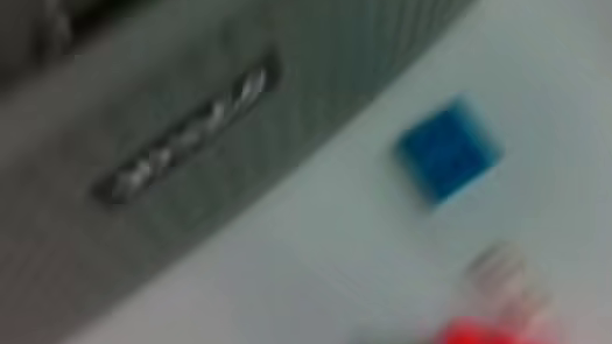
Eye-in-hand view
1. What's the grasp width for the blue block?
3.6 centimetres
